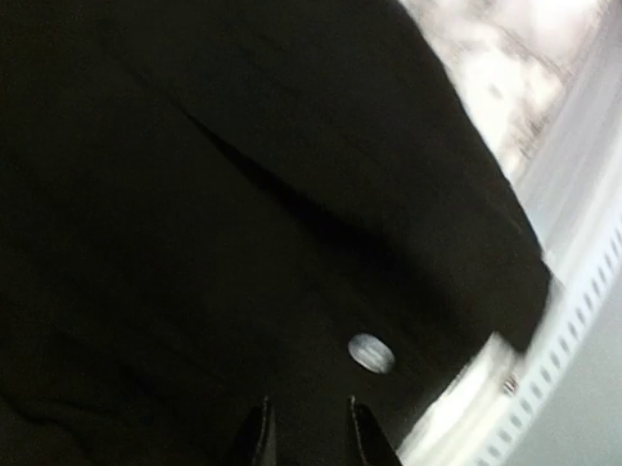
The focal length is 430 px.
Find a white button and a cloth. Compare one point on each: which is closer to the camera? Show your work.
White button: pixel (370, 353), depth ≈ 15.2 cm
Cloth: pixel (188, 161), depth ≈ 12.3 cm
Depths: 12.3 < 15.2
Closer: cloth
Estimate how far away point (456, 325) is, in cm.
17.0
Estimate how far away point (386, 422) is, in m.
0.163
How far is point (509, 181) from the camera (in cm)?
17.6
